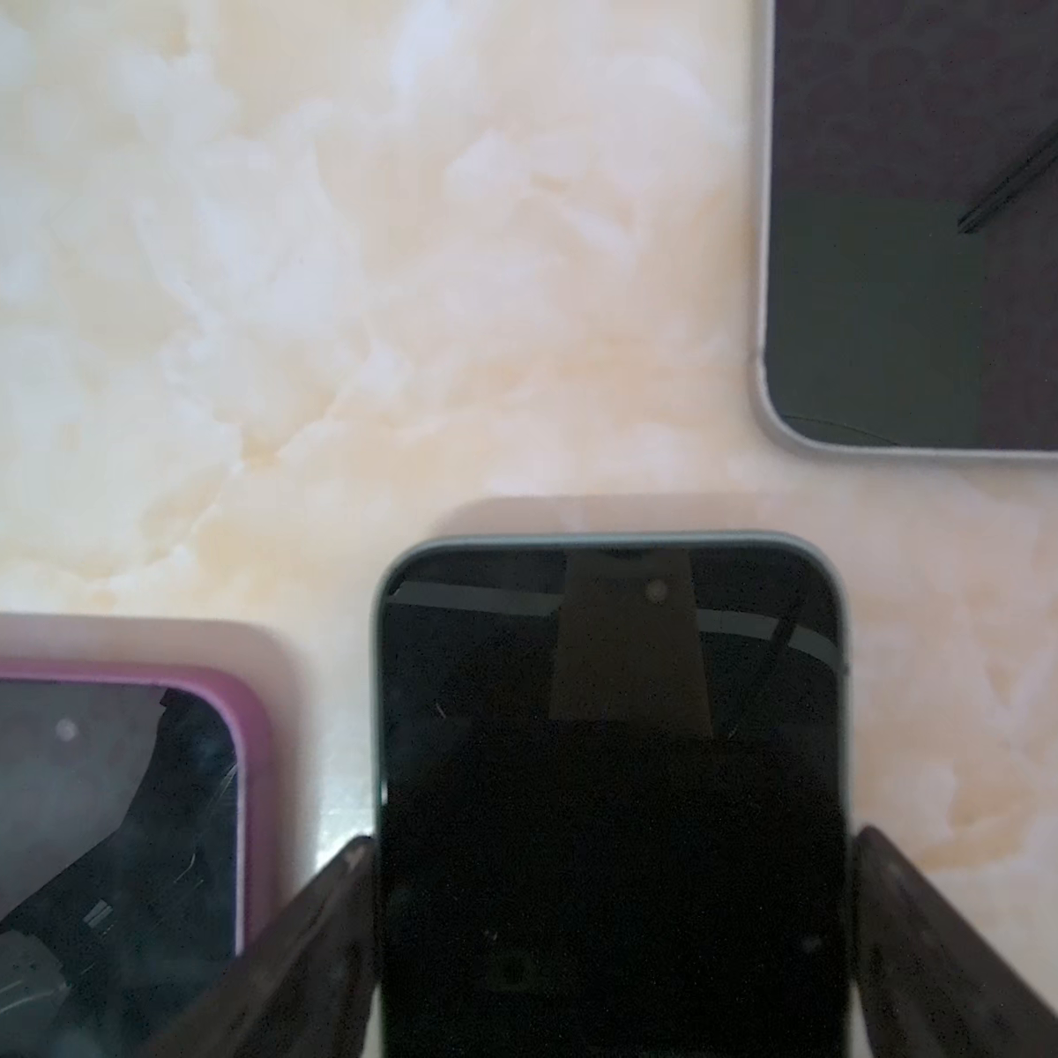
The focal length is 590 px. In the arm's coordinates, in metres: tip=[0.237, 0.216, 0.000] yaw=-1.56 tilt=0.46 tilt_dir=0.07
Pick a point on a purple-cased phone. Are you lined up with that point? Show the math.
Purple-cased phone: at (25, 843)
Where the gripper would land: (603, 869)
Gap right in the image ~ -0.084 m
Gap up in the image ~ 0.008 m
Image right, in the arm's axes = (cos(yaw), sin(yaw)) = (cos(-1.56), sin(-1.56)) = (0.011, -1.000)
Image up, in the arm's axes = (-sin(yaw), cos(yaw)) = (1.000, 0.011)
Move = gap right * image right + gap up * image up = -0.084 * (0.011, -1.000) + 0.008 * (1.000, 0.011) = (0.007, 0.084) m
Goal = tip + move = (0.237, 0.216) + (0.007, 0.084) = (0.244, 0.300) m
Length of the move = sqrt(0.007**2 + 0.084**2) = 0.084 m
Lined up (within 0.02 m)? 0.084 >= 0.02, so no
